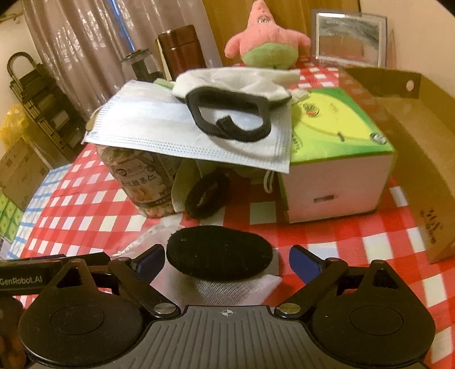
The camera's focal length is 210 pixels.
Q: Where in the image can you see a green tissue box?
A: (335, 142)
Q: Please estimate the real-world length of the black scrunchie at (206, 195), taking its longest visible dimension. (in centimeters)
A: The span of the black scrunchie at (206, 195) along its longest direction is 6.0 centimetres.
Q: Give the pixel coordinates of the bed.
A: I can't find the bed in this picture.
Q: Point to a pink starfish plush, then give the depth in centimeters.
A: (264, 42), 43.0 centimetres
